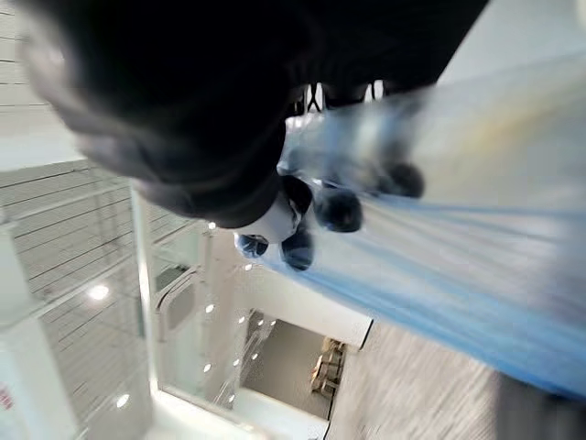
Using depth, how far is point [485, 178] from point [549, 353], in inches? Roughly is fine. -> 2 inches
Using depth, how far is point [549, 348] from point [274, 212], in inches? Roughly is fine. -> 3 inches
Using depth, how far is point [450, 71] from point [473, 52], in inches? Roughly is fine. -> 4 inches
